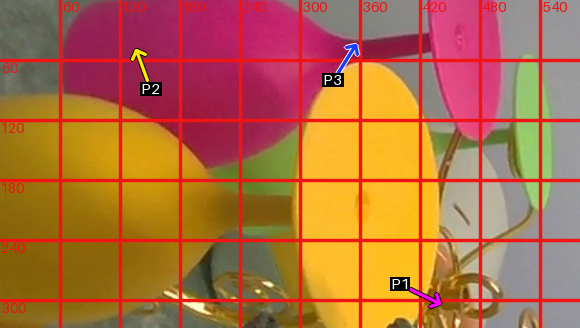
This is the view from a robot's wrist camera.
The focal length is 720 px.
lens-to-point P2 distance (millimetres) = 297
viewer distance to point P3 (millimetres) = 281
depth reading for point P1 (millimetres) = 278
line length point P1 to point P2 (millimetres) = 157
